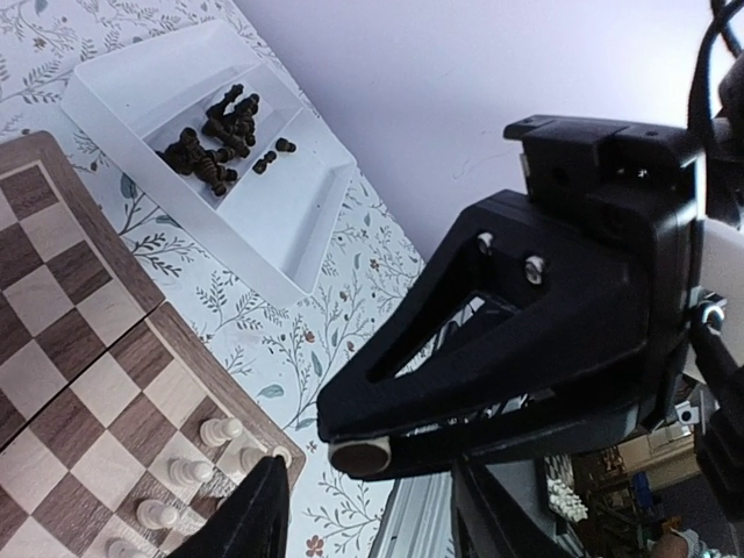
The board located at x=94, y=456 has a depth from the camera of 14.6 centimetres.
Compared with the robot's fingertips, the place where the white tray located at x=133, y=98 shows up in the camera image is higher.
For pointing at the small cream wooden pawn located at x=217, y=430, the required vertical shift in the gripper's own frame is down.
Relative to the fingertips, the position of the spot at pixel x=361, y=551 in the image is lower.
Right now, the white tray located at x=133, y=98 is 35.2 centimetres from the gripper tips.
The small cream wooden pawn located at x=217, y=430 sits 13.5 centimetres from the gripper's fingertips.
